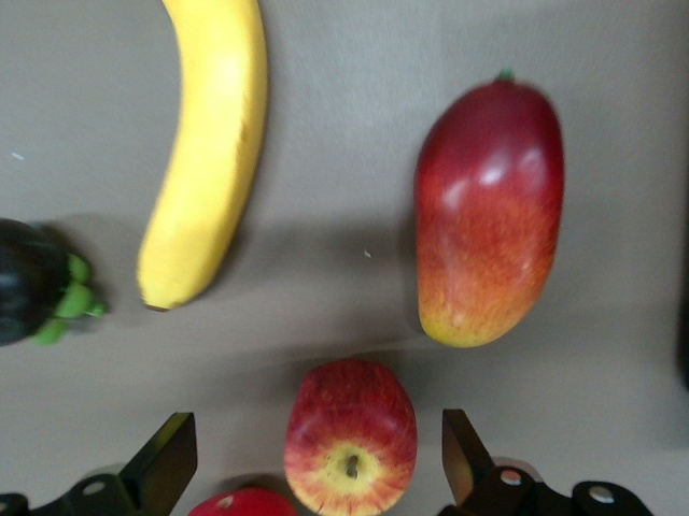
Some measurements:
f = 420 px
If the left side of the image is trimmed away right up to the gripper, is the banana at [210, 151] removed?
yes
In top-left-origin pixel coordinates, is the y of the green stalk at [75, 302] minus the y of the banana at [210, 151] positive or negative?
positive
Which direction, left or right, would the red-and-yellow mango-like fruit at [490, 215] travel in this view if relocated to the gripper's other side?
left
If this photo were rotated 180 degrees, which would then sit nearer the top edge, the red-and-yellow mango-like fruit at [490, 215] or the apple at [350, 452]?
the apple
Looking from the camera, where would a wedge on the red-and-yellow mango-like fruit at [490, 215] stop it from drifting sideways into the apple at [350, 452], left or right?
left
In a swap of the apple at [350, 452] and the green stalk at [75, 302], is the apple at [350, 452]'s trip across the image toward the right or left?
left
